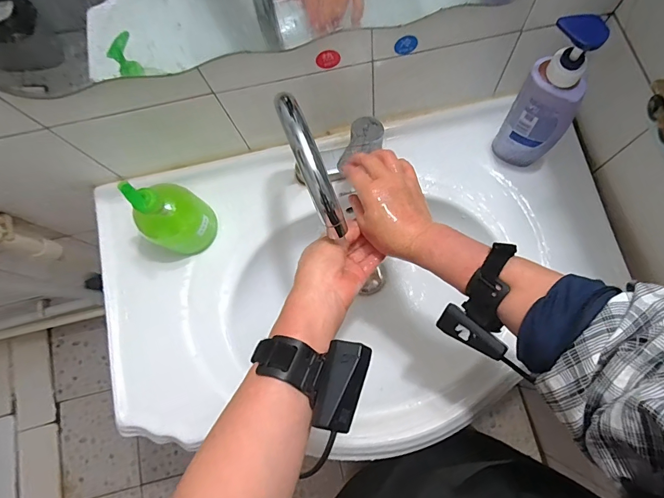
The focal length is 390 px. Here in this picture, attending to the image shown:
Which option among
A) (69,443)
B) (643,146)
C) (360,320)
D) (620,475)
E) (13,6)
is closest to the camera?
(620,475)

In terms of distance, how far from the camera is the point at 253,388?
33.1 centimetres

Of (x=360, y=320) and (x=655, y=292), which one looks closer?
(x=655, y=292)

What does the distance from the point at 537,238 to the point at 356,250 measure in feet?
1.027

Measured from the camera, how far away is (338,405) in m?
0.316

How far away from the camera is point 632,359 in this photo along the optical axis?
9.51 inches

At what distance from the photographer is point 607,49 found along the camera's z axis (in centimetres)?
51.1

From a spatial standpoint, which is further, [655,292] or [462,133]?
[462,133]

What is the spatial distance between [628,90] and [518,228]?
24.0 cm

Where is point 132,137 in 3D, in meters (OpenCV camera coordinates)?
(-0.282, -0.161, 0.607)

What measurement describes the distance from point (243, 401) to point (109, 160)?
1.537 ft

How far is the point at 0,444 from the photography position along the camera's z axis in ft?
4.383

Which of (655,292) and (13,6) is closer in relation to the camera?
(655,292)

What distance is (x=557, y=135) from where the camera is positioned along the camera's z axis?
50.2 cm

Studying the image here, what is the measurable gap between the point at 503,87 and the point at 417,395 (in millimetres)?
501

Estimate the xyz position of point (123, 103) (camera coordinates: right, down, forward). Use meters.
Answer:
(-0.262, -0.187, 0.541)

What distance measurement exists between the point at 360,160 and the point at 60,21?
1792mm

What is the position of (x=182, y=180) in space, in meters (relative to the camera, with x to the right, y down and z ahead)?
(-0.235, -0.111, 0.670)

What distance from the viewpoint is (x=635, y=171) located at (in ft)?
1.663

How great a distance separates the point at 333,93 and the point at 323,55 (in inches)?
2.58

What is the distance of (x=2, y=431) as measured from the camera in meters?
1.342

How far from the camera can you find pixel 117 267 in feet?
2.083

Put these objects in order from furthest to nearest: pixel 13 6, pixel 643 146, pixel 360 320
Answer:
pixel 13 6 > pixel 360 320 > pixel 643 146
